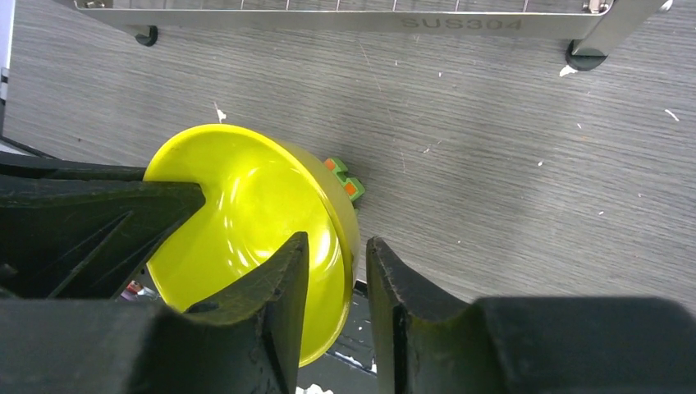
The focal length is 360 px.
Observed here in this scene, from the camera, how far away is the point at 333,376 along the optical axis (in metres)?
0.30

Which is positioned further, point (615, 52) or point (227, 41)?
point (227, 41)

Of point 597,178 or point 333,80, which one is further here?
point 333,80

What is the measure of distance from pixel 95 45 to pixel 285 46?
0.761 feet

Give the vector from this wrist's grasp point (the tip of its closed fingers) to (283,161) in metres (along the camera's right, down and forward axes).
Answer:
(-0.027, -0.038, 0.029)

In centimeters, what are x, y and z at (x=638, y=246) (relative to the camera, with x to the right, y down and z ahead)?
(19.0, 2.9, 22.6)

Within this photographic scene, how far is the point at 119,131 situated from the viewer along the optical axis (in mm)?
374

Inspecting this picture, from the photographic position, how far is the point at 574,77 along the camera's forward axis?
0.23 metres

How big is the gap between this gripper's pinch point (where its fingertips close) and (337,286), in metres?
0.02

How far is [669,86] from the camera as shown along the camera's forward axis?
0.21 metres

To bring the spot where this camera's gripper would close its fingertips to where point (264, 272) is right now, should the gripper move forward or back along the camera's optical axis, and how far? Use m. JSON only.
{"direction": "back", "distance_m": 0.050}

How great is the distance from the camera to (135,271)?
0.16 meters

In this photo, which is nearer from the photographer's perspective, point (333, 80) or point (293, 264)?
point (293, 264)

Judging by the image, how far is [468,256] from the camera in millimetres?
263

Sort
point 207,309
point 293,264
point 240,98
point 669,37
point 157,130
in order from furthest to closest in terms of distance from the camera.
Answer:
point 157,130 > point 240,98 > point 669,37 > point 293,264 > point 207,309

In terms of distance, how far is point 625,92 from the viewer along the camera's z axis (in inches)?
8.77

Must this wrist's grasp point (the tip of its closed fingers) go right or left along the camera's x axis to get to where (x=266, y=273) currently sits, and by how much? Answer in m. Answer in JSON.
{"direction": "left", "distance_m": 0.019}

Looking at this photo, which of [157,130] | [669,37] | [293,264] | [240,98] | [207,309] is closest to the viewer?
[207,309]

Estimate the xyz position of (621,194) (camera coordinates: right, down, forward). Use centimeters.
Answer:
(18.0, -0.5, 22.7)

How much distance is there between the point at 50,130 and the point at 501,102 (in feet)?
1.58

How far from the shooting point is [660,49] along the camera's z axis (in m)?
0.21

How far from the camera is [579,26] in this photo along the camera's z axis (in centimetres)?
18.8

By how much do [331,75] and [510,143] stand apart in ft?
0.48

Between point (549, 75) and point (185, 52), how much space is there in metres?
0.31

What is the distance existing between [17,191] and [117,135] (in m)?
0.30

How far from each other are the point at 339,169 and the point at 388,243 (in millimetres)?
70

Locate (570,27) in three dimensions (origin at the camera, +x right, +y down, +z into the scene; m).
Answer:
(0.125, -0.095, 0.192)
